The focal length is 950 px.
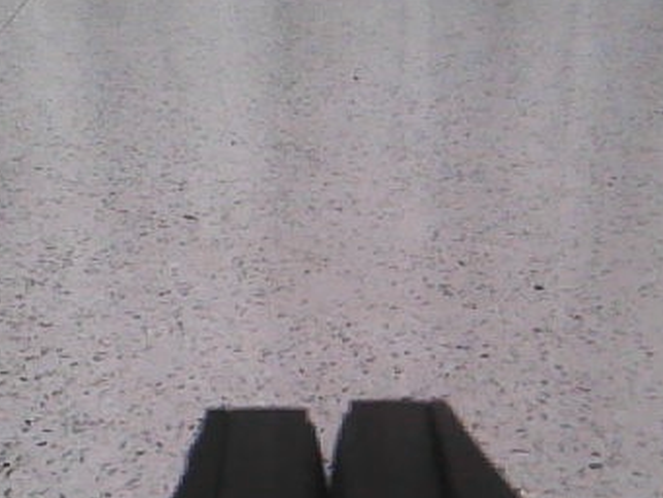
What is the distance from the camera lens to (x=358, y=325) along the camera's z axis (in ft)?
0.95

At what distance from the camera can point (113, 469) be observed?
235mm

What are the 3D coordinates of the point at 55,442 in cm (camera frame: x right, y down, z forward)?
(-7.0, 4.9, 24.3)

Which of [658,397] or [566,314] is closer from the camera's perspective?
[658,397]

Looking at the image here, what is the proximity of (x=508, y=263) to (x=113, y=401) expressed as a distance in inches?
5.55

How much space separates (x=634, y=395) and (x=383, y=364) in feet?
0.22

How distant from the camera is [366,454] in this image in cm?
9.7

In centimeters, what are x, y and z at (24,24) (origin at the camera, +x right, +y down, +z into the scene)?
(-18.6, -13.6, 57.4)

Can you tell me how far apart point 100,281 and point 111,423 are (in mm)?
74

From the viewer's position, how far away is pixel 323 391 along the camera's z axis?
0.862 ft

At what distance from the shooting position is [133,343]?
0.924ft

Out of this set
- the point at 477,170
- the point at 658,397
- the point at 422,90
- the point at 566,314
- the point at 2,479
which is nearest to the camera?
the point at 2,479

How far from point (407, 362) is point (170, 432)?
71mm

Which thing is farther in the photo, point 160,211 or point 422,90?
point 422,90

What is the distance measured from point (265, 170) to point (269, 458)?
0.986ft

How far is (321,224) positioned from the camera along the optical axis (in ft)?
1.14

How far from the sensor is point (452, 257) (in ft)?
1.08

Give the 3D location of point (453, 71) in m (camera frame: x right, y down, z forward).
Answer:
(0.064, -0.093, 0.501)

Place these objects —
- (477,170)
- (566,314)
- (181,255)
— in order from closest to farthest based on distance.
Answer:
(566,314) < (181,255) < (477,170)

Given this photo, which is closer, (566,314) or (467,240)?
(566,314)

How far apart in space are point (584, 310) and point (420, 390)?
0.222ft

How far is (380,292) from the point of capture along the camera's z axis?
0.31 metres

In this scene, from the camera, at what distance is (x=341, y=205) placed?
0.36 metres
